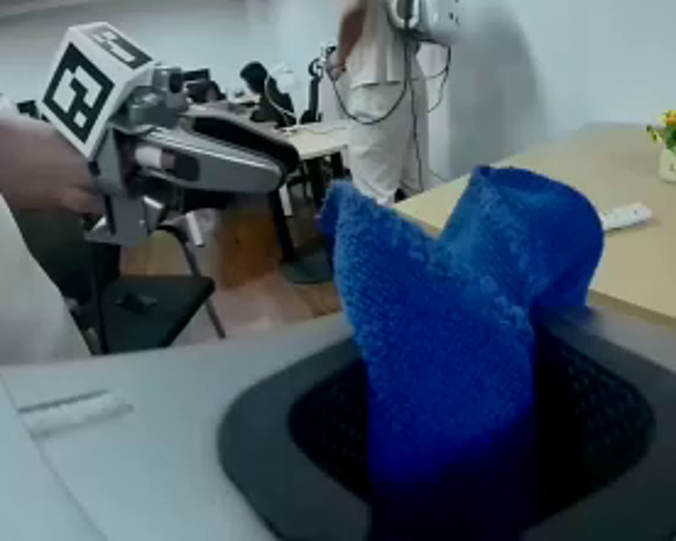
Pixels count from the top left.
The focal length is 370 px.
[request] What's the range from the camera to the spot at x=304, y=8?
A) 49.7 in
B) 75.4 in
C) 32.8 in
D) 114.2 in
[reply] D) 114.2 in
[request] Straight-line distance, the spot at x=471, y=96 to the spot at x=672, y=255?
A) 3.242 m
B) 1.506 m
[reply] B) 1.506 m
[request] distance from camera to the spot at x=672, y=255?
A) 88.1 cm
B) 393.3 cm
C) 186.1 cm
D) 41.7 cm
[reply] D) 41.7 cm
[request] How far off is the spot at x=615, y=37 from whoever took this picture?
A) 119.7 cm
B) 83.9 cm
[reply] B) 83.9 cm
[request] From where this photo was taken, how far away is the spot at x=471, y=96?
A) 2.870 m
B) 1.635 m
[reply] B) 1.635 m
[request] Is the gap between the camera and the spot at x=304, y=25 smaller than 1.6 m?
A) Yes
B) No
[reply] B) No
